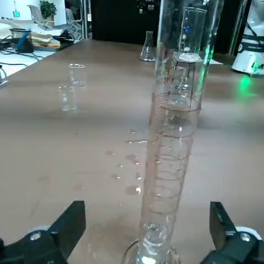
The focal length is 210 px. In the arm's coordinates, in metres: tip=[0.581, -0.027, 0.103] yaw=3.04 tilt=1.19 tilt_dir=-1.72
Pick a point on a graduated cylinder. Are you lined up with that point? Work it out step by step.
Graduated cylinder: at (170, 149)
Spot straight below the gripper: (144, 248)
Gap right in the image ≈ 0.011 m
Gap up in the image ≈ 0.006 m
Image right, in the arm's axes = (cos(yaw), sin(yaw)) = (cos(3.04), sin(3.04)) = (-0.995, 0.101)
Image up, in the arm's axes = (-sin(yaw), cos(yaw)) = (-0.101, -0.995)
Move = gap right × image right + gap up × image up = 0.011 × (-0.995, 0.101) + 0.006 × (-0.101, -0.995) = (-0.012, -0.005) m
Target = tip + move = (0.581, -0.027) + (-0.012, -0.005) = (0.569, -0.032) m
Length of the move = √((-0.012)² + (-0.005)²) = 0.013 m
Lined up (within 0.02 m)? 0.013 < 0.02, so yes
